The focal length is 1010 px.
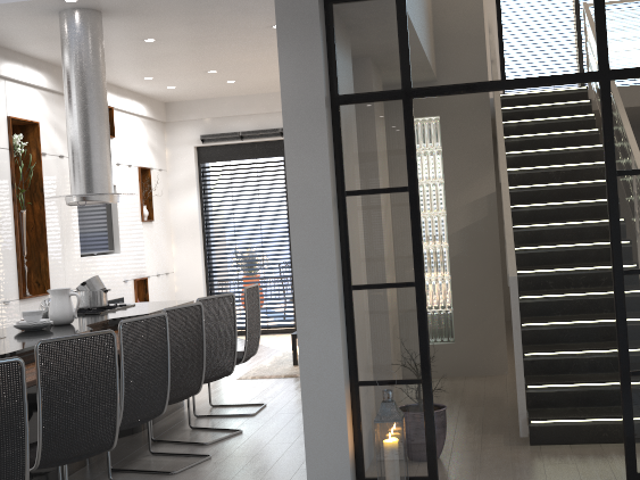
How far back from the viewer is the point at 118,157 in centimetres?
1238

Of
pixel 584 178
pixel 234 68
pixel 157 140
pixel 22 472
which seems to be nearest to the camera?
pixel 22 472

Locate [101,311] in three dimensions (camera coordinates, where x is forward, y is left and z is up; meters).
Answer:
(8.13, 1.77, -0.57)

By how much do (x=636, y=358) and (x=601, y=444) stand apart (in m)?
1.16

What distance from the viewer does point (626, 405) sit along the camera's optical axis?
528 centimetres

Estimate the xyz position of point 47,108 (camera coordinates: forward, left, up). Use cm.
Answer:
(1044, 285, 137)

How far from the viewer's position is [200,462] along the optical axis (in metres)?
6.41

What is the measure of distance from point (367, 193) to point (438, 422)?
1518 millimetres

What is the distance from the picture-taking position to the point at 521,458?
5995 mm

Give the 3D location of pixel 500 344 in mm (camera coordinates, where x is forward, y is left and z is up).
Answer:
(9183, -1636, -942)

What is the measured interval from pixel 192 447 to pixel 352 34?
10.2ft

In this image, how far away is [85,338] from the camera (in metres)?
4.81

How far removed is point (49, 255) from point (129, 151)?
9.18 feet

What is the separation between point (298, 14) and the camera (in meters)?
5.34

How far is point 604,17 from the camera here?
5.25 metres

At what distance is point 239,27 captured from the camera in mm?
9334

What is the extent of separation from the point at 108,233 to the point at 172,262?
2151 mm

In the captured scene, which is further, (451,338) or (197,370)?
(451,338)

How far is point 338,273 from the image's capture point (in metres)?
5.38

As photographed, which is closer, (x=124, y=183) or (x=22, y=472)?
(x=22, y=472)

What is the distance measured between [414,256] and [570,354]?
6.38 feet

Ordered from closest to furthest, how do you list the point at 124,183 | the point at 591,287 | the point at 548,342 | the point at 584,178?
the point at 548,342, the point at 591,287, the point at 584,178, the point at 124,183

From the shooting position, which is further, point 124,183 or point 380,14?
point 124,183
